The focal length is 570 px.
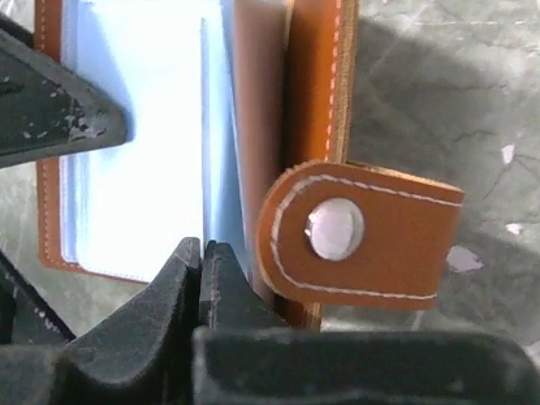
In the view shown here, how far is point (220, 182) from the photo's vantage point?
0.499 ft

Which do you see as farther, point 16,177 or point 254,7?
point 16,177

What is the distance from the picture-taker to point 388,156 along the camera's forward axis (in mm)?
158

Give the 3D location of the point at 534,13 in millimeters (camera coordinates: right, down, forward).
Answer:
(60, -43, 130)

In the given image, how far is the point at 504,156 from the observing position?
5.45 inches

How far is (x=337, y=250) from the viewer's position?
10.9cm

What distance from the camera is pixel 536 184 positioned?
0.134 meters

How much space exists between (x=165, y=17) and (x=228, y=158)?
5.4cm

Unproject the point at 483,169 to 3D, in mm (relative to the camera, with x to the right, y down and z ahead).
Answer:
(52, -8, 142)

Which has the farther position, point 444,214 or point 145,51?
point 145,51

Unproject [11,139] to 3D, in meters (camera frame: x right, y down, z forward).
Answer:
(-0.081, -0.020, 0.171)

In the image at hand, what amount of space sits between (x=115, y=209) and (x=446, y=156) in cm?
10.8

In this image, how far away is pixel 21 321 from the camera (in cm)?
32.1

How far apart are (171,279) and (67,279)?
0.191 metres

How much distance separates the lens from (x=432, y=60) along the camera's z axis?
0.482 ft

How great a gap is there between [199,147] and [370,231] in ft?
0.274

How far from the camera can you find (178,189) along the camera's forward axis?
182 mm

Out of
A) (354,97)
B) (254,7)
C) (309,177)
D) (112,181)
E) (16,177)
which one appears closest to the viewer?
(309,177)

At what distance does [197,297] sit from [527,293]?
80 mm

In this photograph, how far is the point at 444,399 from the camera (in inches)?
1.31

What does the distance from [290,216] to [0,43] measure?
0.111 m

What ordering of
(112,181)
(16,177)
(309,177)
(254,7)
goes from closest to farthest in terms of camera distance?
(309,177) → (254,7) → (112,181) → (16,177)

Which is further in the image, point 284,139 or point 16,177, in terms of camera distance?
point 16,177
